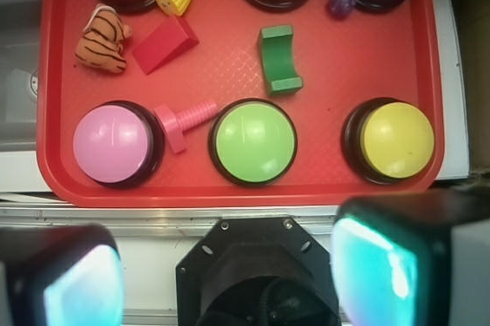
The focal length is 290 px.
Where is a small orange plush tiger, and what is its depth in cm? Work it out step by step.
Pixel: (100, 48)
Edges: (98, 68), (113, 9)
Size in pixels = sqrt((113 - 98)^2 + (68 - 9)^2) = 61 px
Real size ≈ 5.9 cm
Distance = focal length * real size / size in pixels = 290 * 5.9 / 61 = 28.0 cm
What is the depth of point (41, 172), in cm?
27.7
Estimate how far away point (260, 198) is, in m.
0.281
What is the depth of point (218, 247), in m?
0.271
